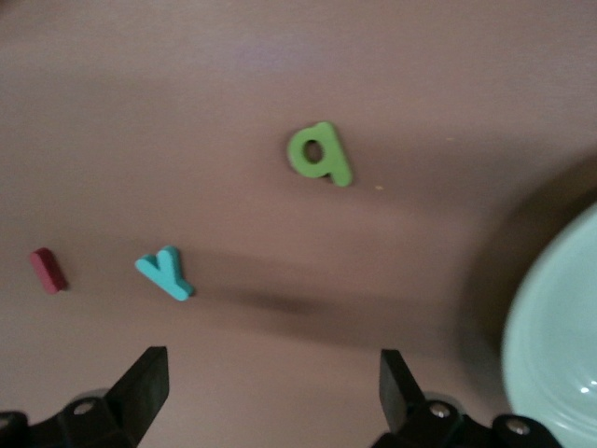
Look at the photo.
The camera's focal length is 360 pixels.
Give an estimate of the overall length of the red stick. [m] 0.028 metres
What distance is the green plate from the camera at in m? 0.194 metres
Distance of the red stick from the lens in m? 0.215 metres
